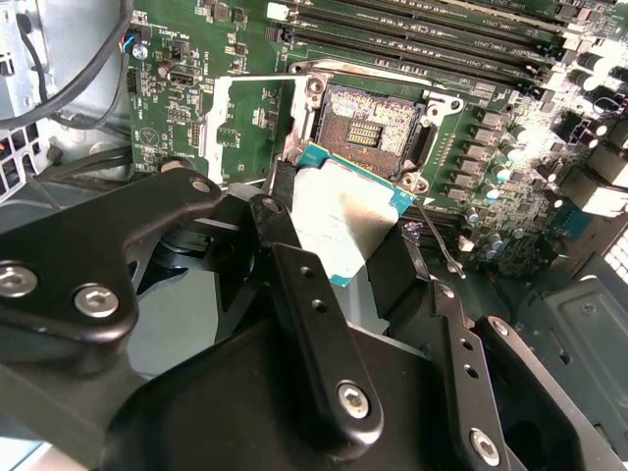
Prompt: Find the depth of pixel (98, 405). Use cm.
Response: 5.7 centimeters.

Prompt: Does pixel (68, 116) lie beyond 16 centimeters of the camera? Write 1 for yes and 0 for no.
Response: 1

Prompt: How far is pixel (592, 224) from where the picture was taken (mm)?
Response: 254 millimeters.

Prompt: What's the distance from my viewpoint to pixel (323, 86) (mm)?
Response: 216 millimeters.

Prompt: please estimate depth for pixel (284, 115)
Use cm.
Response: 23.4 centimeters.

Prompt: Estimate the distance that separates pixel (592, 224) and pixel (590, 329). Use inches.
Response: 2.9 inches.

